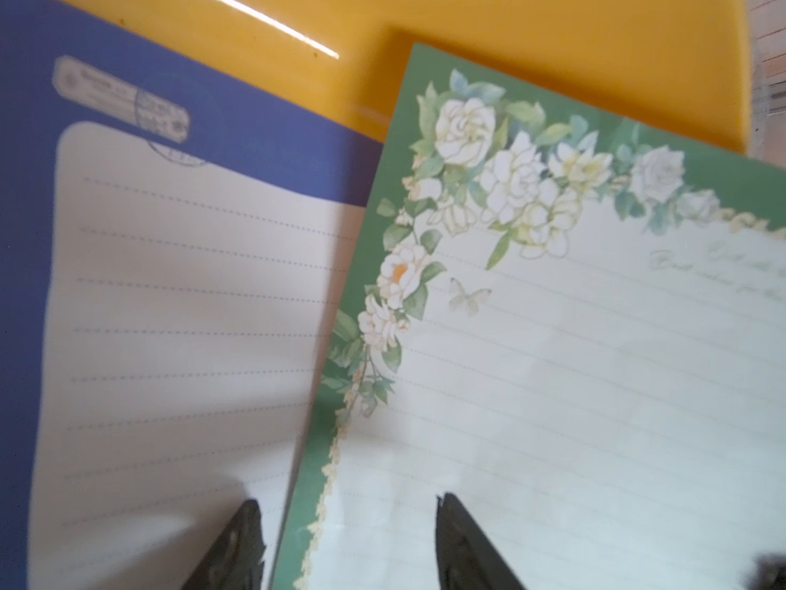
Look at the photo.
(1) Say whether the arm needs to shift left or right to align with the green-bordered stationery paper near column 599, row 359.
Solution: right
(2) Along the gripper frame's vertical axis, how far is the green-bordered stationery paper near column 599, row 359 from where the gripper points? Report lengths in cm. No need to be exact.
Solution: 3cm up
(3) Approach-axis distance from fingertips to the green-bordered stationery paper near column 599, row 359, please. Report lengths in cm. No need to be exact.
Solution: 2cm
